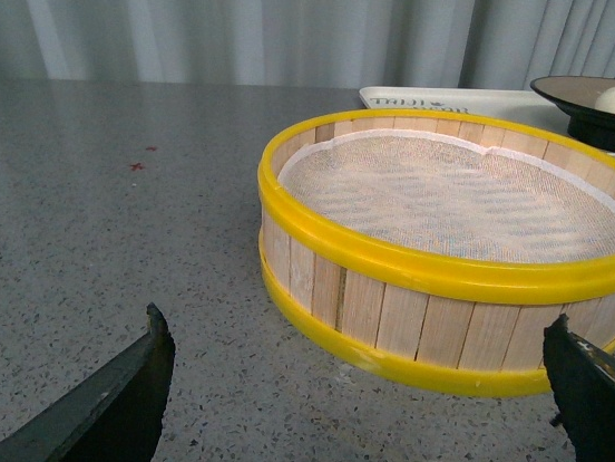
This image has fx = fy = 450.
Calculate the distance from pixel (404,335) to pixel (606,440).
A) 2.9 inches B) 9.3 inches C) 4.2 inches D) 6.3 inches
C
Quick one: how much further out is pixel (86,329) than pixel (404,335)?
A) 10.7 inches B) 5.5 inches C) 1.4 inches D) 2.8 inches
C
Can you tell how much farther the camera is from pixel (78,211) than from pixel (196,448)?
A) 4.3 inches B) 6.4 inches C) 3.0 inches D) 9.4 inches
B
is pixel (606,440) nearer to camera compared to pixel (428,119)
A) Yes B) No
A
Camera-to-pixel (357,44) range?
A) 92.0 inches B) 27.0 inches C) 49.8 inches
B
I'm wondering how far pixel (78,211) is from pixel (86,329).
A) 3.1 inches B) 5.5 inches C) 9.6 inches
B
